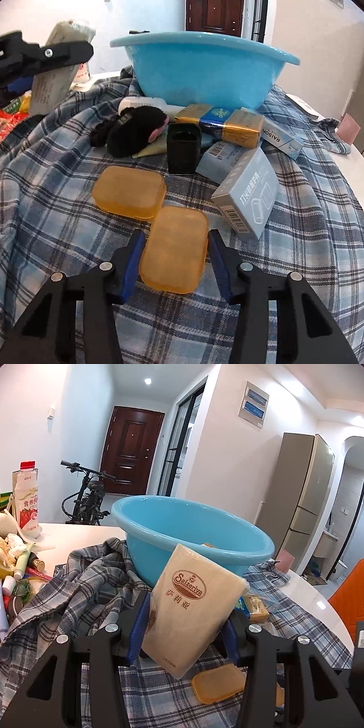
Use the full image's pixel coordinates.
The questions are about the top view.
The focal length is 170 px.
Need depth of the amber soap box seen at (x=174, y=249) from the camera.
10.3 cm
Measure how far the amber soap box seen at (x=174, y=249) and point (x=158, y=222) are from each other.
2.2 cm
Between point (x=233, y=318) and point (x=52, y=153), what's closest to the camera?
point (x=233, y=318)
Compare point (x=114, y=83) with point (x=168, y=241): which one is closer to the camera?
point (x=168, y=241)
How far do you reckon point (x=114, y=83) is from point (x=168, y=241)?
28.8 cm
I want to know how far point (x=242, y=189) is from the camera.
11.1 cm
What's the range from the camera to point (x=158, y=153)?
18.2 cm
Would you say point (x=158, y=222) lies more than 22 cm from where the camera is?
no
